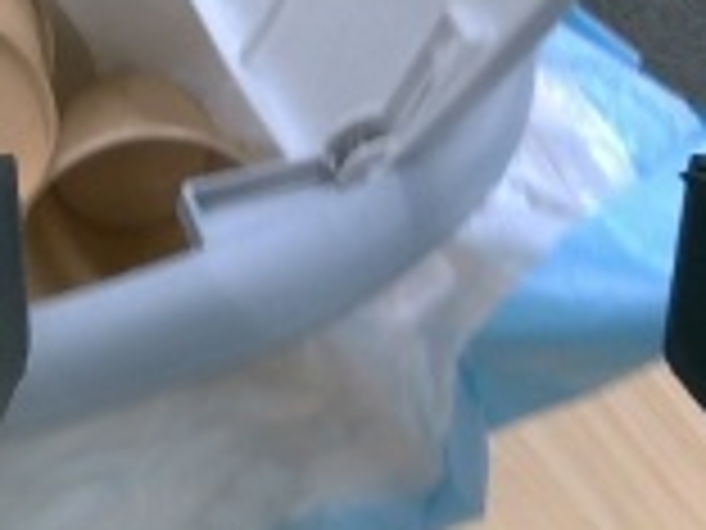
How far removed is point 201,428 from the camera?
146 millimetres

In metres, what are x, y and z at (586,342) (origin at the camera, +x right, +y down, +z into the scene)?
(0.031, 0.010, 0.138)

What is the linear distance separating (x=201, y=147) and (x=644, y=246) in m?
0.135

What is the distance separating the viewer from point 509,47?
0.130m

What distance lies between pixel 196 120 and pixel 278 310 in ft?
0.420

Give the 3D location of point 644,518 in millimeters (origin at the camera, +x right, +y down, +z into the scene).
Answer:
(110, 96, 403)

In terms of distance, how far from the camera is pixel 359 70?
152 mm

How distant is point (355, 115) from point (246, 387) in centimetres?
4.3

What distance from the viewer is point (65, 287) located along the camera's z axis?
265mm

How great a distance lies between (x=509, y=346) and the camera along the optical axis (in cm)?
14.0

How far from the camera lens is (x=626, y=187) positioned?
0.504 feet

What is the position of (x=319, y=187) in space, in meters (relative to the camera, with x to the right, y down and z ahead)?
(-0.005, -0.011, 0.141)

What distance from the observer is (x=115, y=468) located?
0.470 feet

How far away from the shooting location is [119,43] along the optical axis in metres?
0.277

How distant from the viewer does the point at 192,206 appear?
136 millimetres

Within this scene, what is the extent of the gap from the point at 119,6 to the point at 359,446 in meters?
0.164

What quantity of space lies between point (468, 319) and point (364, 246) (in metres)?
0.018
